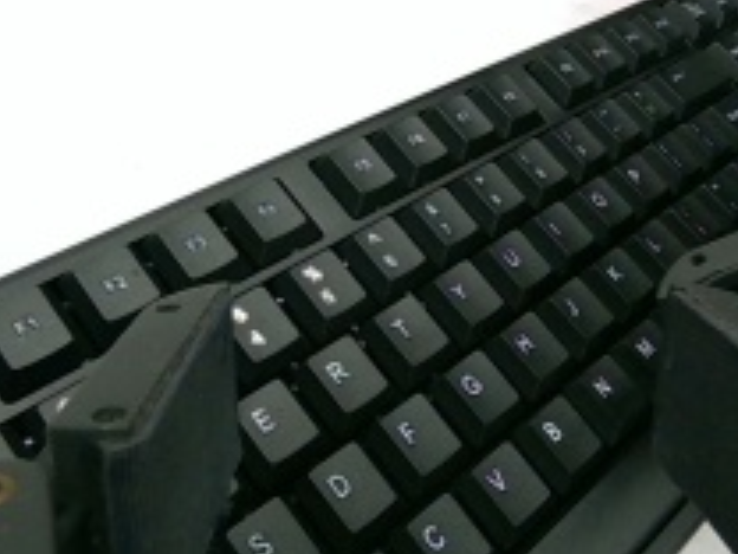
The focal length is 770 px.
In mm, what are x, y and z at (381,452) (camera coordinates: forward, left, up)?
(154, -3, -35)

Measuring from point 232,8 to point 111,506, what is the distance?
202 millimetres

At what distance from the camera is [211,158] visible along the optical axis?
20.6 centimetres

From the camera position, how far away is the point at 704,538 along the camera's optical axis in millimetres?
186

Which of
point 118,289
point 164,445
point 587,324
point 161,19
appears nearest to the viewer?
point 164,445

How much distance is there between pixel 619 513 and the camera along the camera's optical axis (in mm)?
162

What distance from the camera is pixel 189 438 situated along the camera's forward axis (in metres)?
0.083

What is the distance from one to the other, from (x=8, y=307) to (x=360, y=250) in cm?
7.3

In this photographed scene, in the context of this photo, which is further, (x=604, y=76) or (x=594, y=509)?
(x=604, y=76)

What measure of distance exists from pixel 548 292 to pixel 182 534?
0.426 ft

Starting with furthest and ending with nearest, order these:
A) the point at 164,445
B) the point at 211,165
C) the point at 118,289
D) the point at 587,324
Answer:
the point at 211,165 > the point at 587,324 > the point at 118,289 > the point at 164,445

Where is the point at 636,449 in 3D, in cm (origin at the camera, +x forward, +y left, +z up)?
(17.1, -6.0, -3.9)

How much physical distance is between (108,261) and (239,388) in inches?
1.45

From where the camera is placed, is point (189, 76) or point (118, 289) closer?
point (118, 289)

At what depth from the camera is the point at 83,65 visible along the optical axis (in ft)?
0.689

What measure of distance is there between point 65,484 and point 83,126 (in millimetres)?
149

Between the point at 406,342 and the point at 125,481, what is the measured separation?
0.337 ft

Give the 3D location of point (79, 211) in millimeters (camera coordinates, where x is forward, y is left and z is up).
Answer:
(185, 69, 16)

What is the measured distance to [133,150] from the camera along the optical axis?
19.9cm

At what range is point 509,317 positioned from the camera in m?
0.184

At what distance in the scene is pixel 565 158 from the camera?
8.46 inches

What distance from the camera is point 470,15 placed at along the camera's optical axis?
274mm
